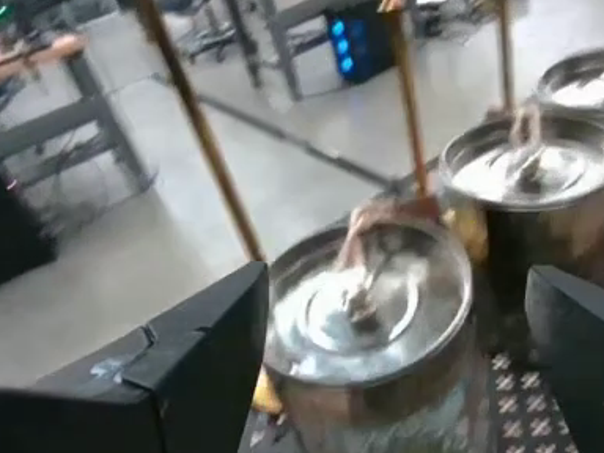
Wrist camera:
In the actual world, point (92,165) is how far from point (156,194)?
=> 58cm
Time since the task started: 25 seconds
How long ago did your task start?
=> Your context says the task started 25 seconds ago.
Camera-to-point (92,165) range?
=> 312cm
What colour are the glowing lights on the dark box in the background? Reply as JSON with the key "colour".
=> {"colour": "blue"}
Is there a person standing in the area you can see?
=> No, nobody is visible.
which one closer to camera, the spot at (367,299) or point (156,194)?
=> the spot at (367,299)
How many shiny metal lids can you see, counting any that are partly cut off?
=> There are three shiny metal lids in view.
